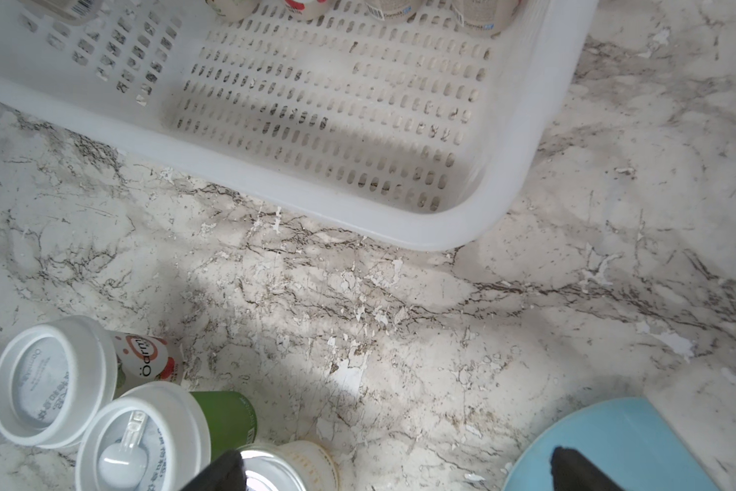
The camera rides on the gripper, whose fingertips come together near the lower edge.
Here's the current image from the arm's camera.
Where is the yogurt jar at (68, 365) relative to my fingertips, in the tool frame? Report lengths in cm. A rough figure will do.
Left 18 cm, down 3 cm, forward 8 cm
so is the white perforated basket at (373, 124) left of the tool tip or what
Yes
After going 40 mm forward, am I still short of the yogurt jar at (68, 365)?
Yes
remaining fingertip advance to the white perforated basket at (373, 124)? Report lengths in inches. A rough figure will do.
About 8 in
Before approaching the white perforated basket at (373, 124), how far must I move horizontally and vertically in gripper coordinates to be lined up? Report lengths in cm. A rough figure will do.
Left 2 cm, up 8 cm
